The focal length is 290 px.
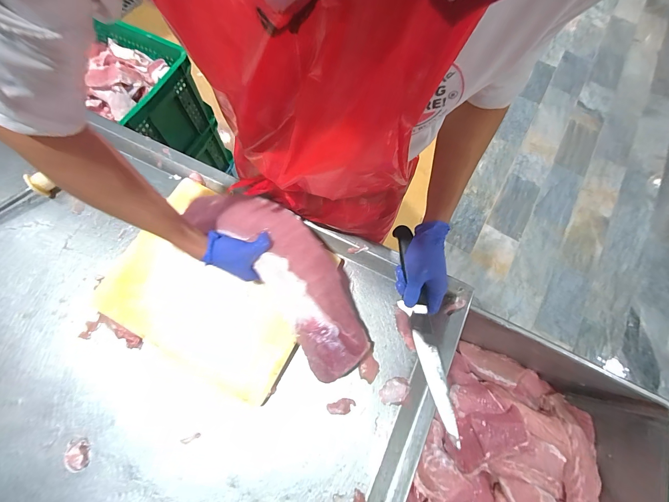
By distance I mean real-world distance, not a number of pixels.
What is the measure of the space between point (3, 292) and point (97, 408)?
30.7 cm

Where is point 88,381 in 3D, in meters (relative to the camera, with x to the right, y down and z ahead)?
(-0.439, 0.232, 0.518)

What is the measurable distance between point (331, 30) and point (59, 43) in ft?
0.709

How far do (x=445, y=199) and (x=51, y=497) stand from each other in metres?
0.788

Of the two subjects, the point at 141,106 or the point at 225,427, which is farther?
the point at 141,106

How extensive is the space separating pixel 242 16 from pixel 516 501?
3.722 feet

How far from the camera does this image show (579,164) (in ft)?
5.916

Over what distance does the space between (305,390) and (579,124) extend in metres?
2.400

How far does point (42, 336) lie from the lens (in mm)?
543

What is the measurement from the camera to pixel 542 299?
148.6cm

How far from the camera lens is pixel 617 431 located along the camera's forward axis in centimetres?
84.5

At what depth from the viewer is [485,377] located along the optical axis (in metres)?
0.930

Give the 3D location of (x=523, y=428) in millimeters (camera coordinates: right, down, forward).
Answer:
(528, 495, 809)

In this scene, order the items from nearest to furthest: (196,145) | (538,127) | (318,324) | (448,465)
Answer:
(318,324)
(448,465)
(196,145)
(538,127)

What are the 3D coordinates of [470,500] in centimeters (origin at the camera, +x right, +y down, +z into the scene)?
(37.2, 68.5, 79.6)

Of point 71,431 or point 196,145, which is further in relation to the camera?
point 196,145

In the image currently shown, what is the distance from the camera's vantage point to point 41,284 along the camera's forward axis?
0.570 meters

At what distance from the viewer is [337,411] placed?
501 millimetres

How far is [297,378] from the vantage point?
1.727ft

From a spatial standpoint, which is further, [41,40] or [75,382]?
[75,382]

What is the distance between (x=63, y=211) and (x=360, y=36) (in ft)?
2.406

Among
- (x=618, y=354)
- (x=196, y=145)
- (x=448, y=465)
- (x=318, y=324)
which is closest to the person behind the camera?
(x=318, y=324)

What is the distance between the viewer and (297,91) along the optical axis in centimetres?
26.3
